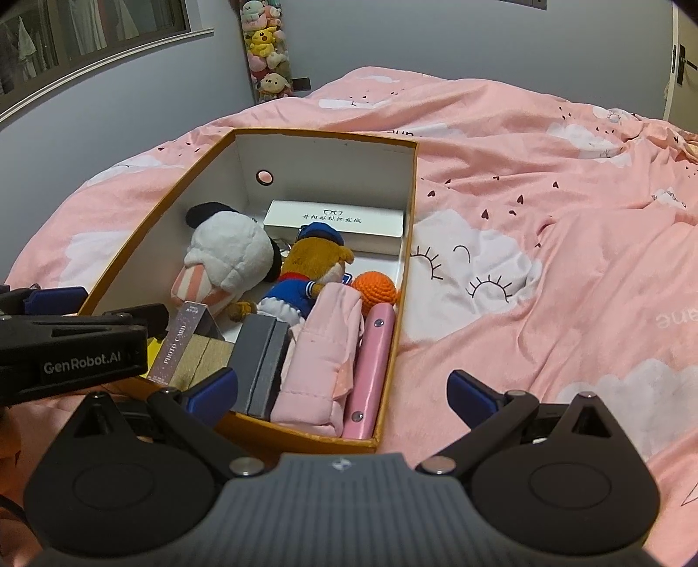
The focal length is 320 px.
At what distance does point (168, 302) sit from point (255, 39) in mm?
1995

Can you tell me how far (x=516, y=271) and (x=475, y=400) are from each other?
27.3 centimetres

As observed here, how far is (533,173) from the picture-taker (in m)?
0.418

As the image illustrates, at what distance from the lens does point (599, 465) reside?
45mm

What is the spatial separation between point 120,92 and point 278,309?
150.2cm

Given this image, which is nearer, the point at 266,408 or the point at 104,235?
the point at 266,408

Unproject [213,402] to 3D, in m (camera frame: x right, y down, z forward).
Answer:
(-0.043, 0.036, 0.101)

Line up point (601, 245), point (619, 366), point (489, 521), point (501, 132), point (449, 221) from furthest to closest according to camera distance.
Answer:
1. point (501, 132)
2. point (449, 221)
3. point (601, 245)
4. point (619, 366)
5. point (489, 521)

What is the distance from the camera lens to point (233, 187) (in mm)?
373

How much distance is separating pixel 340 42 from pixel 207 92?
858 mm

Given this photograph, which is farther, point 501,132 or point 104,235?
point 501,132

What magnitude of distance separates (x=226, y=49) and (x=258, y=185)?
1811 mm

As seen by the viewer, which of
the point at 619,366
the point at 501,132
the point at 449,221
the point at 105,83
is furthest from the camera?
the point at 105,83

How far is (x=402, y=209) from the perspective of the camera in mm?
381

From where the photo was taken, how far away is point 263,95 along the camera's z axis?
1.798 meters

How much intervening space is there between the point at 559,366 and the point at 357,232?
244 mm

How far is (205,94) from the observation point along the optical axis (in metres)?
1.482

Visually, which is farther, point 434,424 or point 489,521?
point 434,424

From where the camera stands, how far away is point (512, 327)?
11.40 inches

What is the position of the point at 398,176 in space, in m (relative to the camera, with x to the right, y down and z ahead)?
(0.063, -0.133, 0.348)

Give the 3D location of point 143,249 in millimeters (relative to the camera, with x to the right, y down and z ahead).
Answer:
(-169, -39, 242)

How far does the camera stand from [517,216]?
1.190 ft

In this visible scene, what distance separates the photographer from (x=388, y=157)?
0.332 meters
